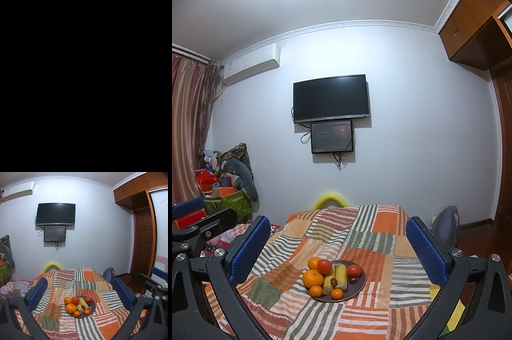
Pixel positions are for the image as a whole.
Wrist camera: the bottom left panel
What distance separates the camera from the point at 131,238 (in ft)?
6.649

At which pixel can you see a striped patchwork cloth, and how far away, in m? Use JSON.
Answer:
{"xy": [67, 286], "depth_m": 0.671}

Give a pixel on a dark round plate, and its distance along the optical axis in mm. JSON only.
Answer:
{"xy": [93, 307], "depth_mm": 418}

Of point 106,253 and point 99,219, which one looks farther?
point 106,253

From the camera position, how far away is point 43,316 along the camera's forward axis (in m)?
0.295

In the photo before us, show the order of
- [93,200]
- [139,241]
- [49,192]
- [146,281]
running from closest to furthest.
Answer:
1. [146,281]
2. [49,192]
3. [93,200]
4. [139,241]

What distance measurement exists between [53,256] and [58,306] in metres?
1.137

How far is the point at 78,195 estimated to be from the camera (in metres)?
1.333

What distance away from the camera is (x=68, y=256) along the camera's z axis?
5.035ft

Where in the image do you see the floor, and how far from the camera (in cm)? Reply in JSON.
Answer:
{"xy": [130, 282], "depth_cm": 185.4}

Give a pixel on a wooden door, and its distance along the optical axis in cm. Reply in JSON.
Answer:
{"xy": [143, 244], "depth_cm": 167.5}

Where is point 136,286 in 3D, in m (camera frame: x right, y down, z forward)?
(1.368, 0.778, 1.644)

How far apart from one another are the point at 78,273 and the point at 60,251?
774 mm

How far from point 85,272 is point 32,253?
1.085 metres

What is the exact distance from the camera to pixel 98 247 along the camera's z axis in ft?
5.599

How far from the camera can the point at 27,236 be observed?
1.190 metres

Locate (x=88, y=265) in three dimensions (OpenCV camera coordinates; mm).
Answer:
(100, 205, 1715)

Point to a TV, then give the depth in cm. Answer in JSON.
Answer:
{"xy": [55, 214], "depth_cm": 122.4}

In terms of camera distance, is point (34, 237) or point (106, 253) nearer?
point (34, 237)

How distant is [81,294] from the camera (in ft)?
1.868

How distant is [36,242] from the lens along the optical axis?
1276 millimetres

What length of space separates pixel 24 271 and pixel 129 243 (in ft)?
8.933
